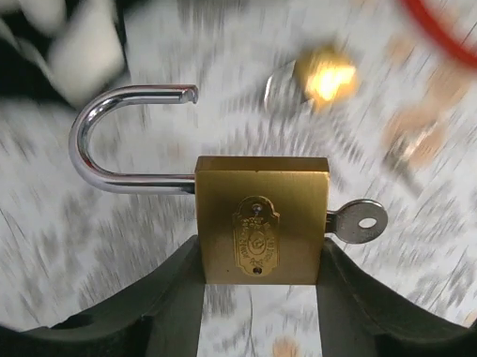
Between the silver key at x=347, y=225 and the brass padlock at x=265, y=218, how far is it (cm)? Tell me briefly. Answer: The distance is about 2.6 centimeters.
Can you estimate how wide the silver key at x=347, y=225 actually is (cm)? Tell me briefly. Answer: It's about 1.9 centimeters across.
